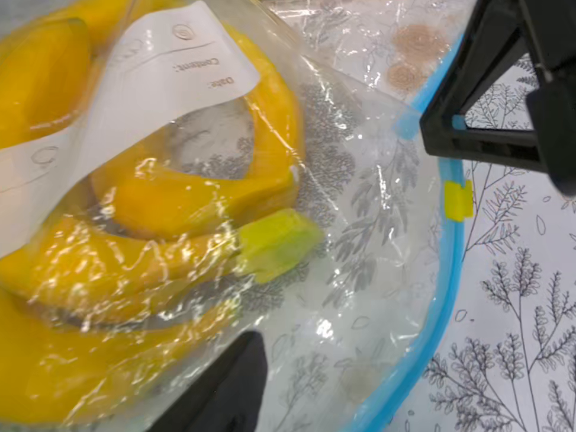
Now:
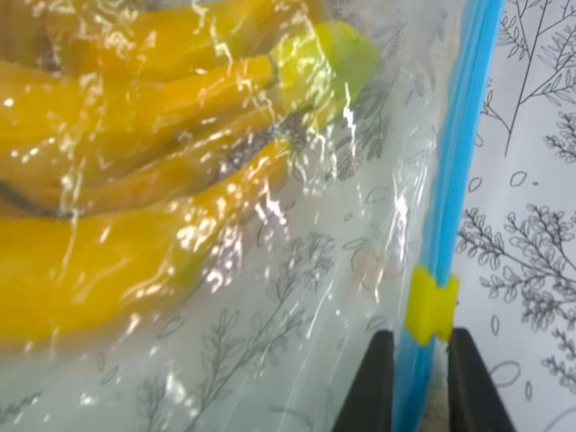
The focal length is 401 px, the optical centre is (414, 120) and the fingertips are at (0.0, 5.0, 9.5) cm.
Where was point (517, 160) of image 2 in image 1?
[461, 300]
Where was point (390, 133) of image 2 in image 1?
[374, 268]
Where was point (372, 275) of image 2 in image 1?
[358, 390]
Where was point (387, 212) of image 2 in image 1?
[369, 338]
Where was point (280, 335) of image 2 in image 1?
out of view
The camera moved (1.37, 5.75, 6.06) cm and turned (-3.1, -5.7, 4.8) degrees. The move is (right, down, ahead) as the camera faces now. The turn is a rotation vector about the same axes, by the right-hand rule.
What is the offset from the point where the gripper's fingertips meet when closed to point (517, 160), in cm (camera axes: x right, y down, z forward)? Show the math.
Same point in image 1: (461, 300)
Lens distortion: small, but non-square pixels can throw off triangulation
Estimated depth ≈ 14.3 cm
Right of the camera = (x - centre x) * depth / focal length = (517 - 414) * 14.3 / 401 = 3.7 cm
Down from the camera = (y - centre y) * depth / focal length = (160 - 120) * 14.3 / 401 = 1.4 cm
Offset = (right, down, depth) - fingertips = (3.7, 1.4, 14.3) - (0.0, 5.0, 9.5) = (3.7, -3.6, 4.8) cm
Between the fingers? no
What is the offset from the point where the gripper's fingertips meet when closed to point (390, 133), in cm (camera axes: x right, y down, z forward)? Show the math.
Same point in image 1: (374, 268)
Lens distortion: small, but non-square pixels can throw off triangulation
Estimated depth ≈ 15.4 cm
Right of the camera = (x - centre x) * depth / focal length = (390 - 414) * 15.4 / 401 = -0.9 cm
Down from the camera = (y - centre y) * depth / focal length = (133 - 120) * 15.4 / 401 = 0.5 cm
Offset = (right, down, depth) - fingertips = (-0.9, 0.5, 15.4) - (0.0, 5.0, 9.5) = (-0.9, -4.5, 5.9) cm
Between the fingers? no
